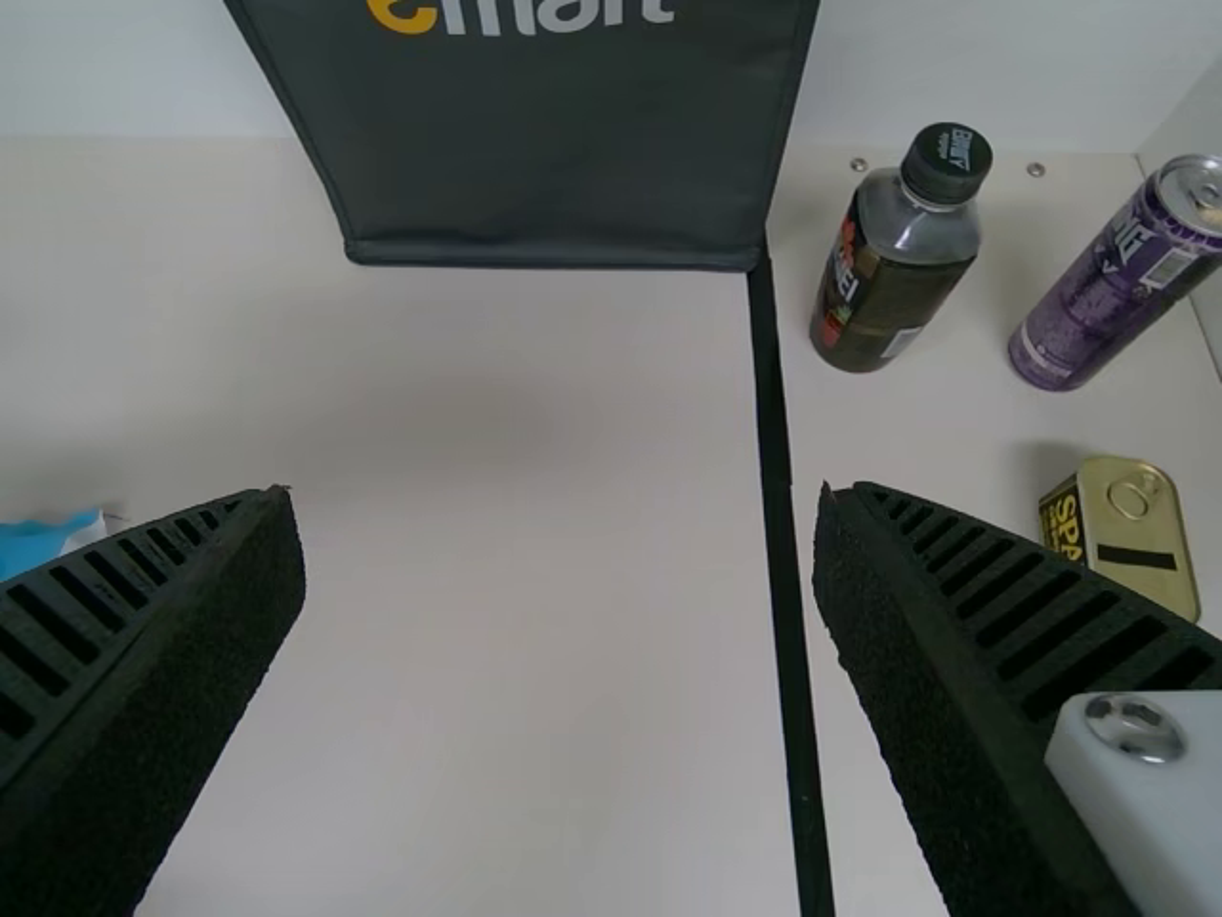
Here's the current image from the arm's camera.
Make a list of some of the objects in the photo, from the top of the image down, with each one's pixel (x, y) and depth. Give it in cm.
- black emart bag: [464, 132]; 44.1 cm
- plastic bottle: [911, 232]; 39.3 cm
- purple drink can: [1165, 239]; 37.9 cm
- yellow spam can: [1117, 518]; 41.7 cm
- blue plastic package: [25, 545]; 43.9 cm

